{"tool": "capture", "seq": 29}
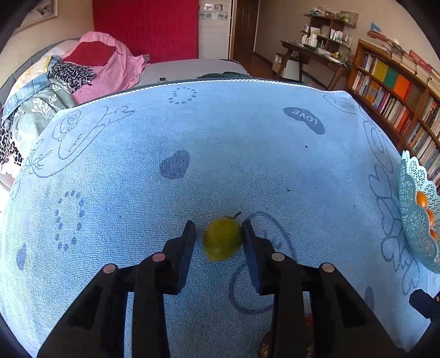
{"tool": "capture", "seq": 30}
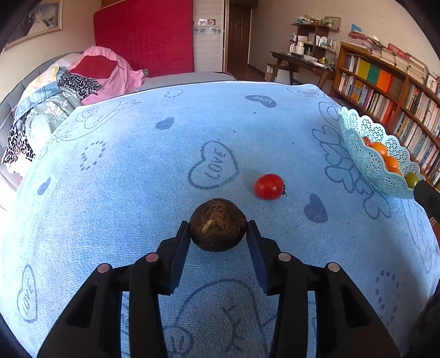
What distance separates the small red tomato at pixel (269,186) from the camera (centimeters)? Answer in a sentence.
The small red tomato at pixel (269,186) sits about 15.4 centimeters away.
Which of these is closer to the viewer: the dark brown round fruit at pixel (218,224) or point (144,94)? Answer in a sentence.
The dark brown round fruit at pixel (218,224) is nearer the lens.
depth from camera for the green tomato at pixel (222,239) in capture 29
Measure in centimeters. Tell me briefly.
10.7 centimeters, roughly.
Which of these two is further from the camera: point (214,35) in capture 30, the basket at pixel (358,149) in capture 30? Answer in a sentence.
That's point (214,35) in capture 30.
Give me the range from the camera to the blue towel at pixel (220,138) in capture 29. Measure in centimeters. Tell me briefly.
19.1 centimeters.
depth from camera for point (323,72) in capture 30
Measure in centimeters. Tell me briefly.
Roughly 117.6 centimeters.
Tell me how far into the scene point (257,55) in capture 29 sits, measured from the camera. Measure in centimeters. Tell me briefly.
Roughly 359.1 centimeters.
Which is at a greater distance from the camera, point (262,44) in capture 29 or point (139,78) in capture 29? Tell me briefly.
Point (262,44) in capture 29, I'd say.
